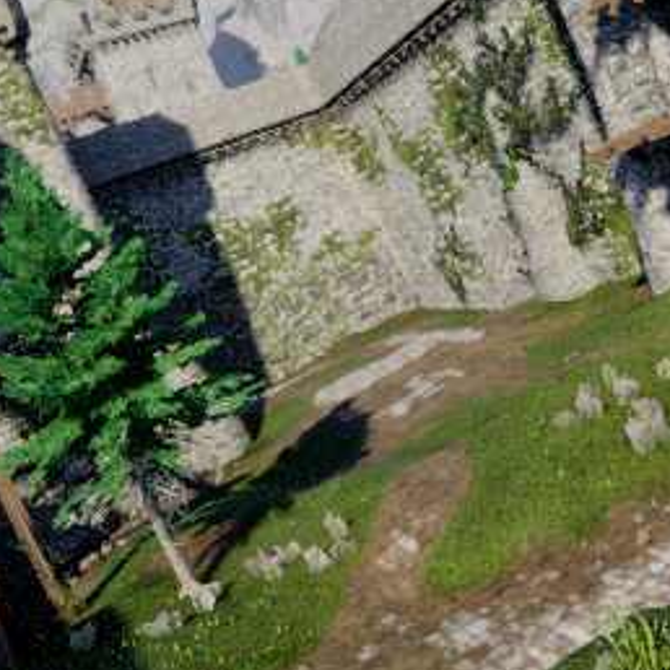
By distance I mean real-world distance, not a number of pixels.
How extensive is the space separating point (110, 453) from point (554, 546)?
10600mm

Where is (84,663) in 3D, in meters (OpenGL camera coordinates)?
(-4.76, -6.41, -18.84)

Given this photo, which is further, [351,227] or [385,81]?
[351,227]

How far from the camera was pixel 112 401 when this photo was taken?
20576 millimetres

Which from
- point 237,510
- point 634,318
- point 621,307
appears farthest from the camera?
point 621,307

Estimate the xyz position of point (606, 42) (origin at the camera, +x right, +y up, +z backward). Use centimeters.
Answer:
(830, 896, -2360)

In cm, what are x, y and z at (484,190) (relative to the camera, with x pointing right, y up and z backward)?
(718, 691, -3843)

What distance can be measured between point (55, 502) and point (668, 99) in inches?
988

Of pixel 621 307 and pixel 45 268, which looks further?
pixel 621 307

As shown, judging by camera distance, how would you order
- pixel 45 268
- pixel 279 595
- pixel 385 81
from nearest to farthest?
pixel 279 595
pixel 45 268
pixel 385 81

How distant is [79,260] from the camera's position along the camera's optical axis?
71.1 ft

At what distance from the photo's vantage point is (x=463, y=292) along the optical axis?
4411cm

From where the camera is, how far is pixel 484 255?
41055mm

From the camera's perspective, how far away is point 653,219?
2466 cm

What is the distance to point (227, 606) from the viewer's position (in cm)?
1999

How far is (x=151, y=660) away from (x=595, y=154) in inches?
666

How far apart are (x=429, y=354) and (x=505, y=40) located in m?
13.9

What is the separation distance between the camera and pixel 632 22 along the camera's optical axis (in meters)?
22.3

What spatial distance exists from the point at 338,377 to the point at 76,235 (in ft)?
66.6

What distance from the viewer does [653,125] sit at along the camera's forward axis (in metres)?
22.6

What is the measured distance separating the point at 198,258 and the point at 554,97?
73.9ft

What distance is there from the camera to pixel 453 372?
32773mm

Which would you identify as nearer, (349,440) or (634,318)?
(634,318)
